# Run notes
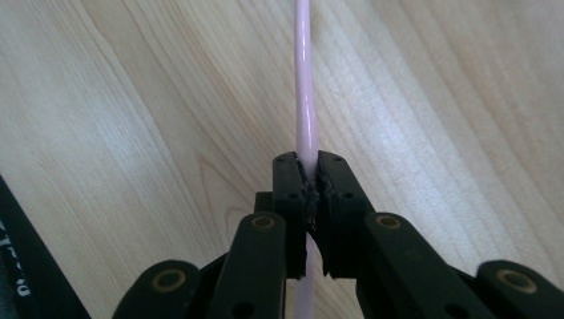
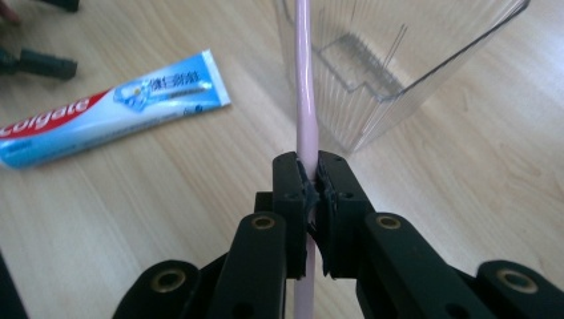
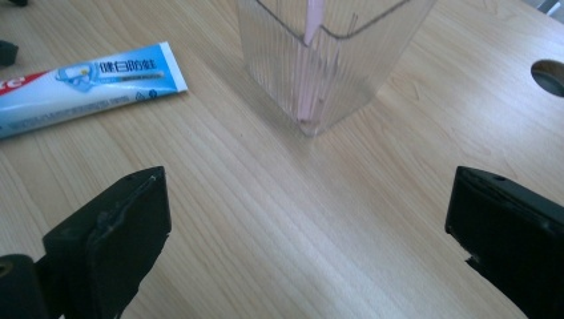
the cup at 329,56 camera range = 15.5 cm
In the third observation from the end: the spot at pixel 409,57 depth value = 13.8 cm
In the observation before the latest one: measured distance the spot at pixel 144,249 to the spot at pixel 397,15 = 27.1 cm
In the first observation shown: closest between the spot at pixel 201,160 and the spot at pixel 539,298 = the spot at pixel 539,298
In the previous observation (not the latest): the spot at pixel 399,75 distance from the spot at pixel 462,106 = 6.0 cm
